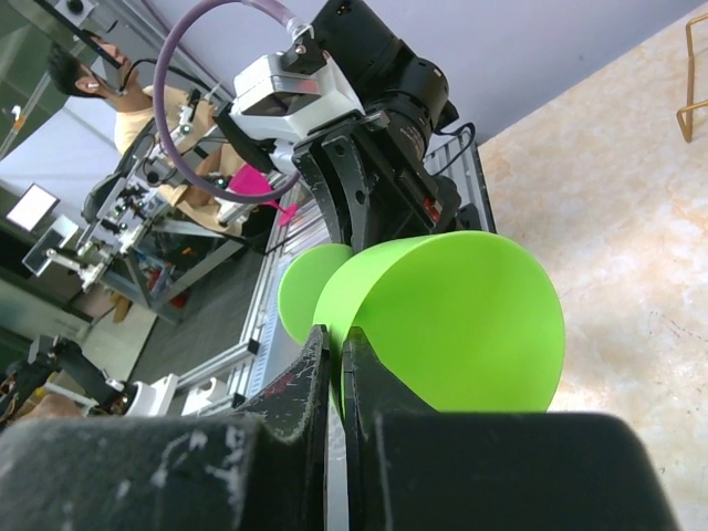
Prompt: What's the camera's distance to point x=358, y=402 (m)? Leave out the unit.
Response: 0.080

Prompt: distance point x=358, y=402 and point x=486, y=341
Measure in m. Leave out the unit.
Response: 0.101

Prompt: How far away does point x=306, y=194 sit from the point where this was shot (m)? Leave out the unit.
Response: 1.166

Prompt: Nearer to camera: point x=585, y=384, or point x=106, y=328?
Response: point x=585, y=384

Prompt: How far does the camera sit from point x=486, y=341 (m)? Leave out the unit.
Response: 0.167

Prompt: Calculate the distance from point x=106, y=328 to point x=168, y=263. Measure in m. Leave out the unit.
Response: 1.355

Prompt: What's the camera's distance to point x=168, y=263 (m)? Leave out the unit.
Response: 3.611

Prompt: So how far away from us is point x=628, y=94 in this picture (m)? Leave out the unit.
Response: 0.572

